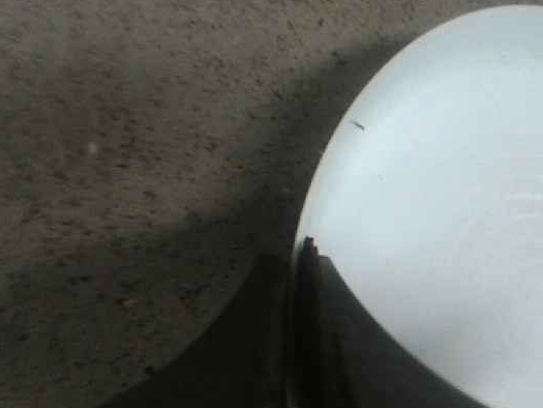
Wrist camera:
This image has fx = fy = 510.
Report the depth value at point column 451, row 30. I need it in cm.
16.6 centimetres.
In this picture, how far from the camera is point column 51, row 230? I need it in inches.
6.0 inches, roughly.
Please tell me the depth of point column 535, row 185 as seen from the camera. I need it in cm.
18.3 centimetres, roughly.
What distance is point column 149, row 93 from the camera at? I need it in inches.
Approximately 6.6 inches.
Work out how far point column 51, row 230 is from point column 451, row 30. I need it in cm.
14.2 centimetres
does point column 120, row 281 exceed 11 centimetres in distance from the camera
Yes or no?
yes
